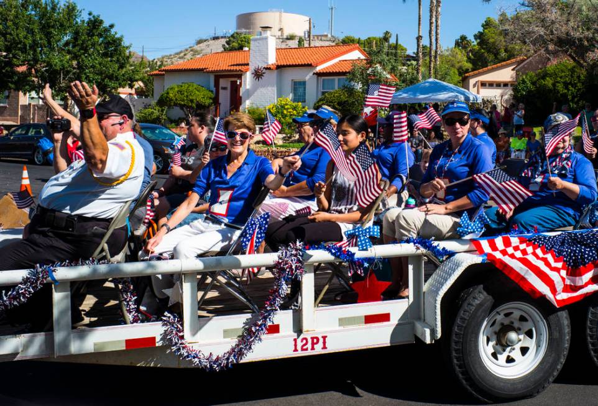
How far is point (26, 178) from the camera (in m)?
7.504
